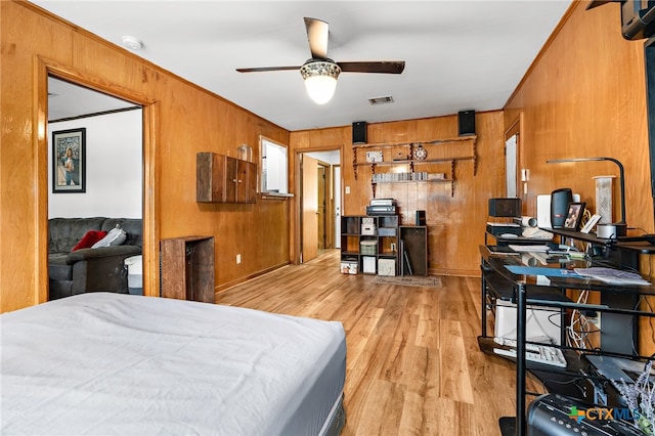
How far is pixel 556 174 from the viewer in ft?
8.16

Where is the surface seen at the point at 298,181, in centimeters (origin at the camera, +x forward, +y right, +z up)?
(567, -54, 67)

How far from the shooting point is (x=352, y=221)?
5.17 m

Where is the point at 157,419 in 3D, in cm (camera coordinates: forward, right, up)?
(68, -38, -45)

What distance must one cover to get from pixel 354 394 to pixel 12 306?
2.28 m

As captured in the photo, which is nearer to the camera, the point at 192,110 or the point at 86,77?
the point at 86,77

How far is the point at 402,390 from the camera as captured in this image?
1766 mm

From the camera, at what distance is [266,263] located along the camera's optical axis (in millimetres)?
4953

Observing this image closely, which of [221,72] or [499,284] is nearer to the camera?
[499,284]

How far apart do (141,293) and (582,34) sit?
4.41 m

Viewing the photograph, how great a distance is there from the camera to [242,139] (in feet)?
14.4

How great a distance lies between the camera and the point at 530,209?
3170 millimetres

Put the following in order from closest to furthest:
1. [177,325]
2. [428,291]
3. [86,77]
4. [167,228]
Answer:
[177,325], [86,77], [167,228], [428,291]

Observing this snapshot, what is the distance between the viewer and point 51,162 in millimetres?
4578

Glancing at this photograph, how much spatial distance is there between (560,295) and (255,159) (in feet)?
13.3

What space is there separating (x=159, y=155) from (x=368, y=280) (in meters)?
3.05

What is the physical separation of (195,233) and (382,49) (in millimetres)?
2746

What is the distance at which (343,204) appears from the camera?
5.34 meters

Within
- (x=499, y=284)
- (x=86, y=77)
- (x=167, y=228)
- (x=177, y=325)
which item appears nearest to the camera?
(x=177, y=325)

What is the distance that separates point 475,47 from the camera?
2730 mm

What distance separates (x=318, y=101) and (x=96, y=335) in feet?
6.69

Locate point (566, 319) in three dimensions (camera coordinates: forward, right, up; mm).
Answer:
(2295, 1794, -765)

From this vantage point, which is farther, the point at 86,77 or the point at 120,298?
the point at 86,77
